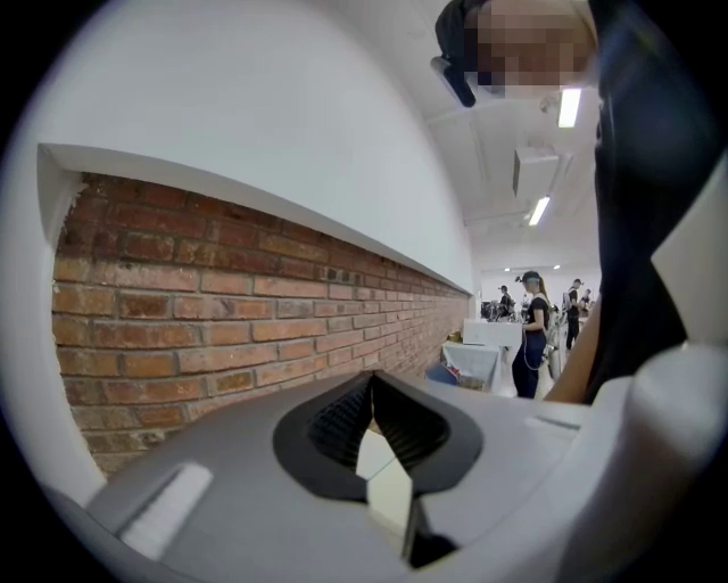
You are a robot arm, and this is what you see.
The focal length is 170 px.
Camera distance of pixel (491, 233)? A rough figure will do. 374 cm
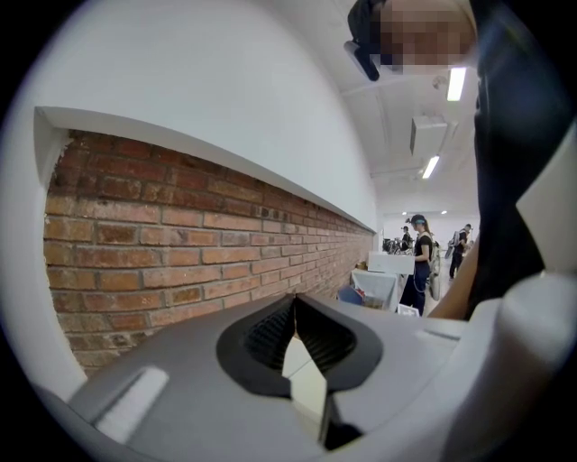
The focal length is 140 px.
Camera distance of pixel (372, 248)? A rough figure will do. 404 cm
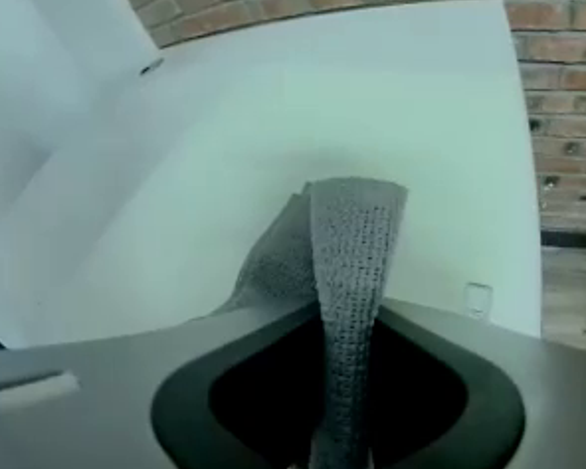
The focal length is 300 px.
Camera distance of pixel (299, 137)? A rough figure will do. 29 cm
